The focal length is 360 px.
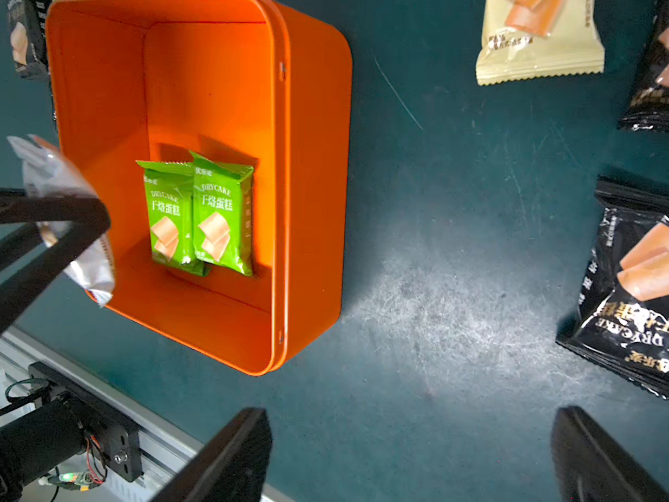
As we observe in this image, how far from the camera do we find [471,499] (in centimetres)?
23.2

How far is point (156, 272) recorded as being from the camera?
13.07 inches

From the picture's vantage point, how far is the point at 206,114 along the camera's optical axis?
28.0 centimetres

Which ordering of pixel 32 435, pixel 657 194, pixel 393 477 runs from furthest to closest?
pixel 32 435 > pixel 393 477 > pixel 657 194

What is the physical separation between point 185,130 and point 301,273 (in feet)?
0.526

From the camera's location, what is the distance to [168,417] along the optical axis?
415 millimetres

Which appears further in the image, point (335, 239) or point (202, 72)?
point (202, 72)

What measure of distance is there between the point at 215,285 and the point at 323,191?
0.148m

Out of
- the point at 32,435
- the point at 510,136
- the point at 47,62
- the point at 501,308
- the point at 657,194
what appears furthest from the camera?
the point at 32,435

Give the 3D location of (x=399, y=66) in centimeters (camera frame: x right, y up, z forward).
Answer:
(3.7, 9.6, 19.4)

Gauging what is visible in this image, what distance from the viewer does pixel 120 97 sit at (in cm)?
29.2

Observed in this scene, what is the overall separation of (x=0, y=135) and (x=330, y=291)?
1.514 feet

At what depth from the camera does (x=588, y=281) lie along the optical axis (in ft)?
0.521

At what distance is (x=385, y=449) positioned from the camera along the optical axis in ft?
0.863

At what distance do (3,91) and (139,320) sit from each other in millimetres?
351

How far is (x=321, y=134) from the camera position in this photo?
0.197 m

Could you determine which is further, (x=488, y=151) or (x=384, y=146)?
(x=384, y=146)

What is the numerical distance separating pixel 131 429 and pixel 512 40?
1.586 feet

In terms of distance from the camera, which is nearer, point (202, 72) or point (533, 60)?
point (533, 60)

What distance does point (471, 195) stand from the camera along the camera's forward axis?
18.7cm

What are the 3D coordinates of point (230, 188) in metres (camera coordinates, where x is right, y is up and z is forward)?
(-0.067, 0.040, 0.259)

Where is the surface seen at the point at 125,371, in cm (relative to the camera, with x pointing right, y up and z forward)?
(-21.5, -11.7, 44.0)

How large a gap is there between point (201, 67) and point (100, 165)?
99 millimetres
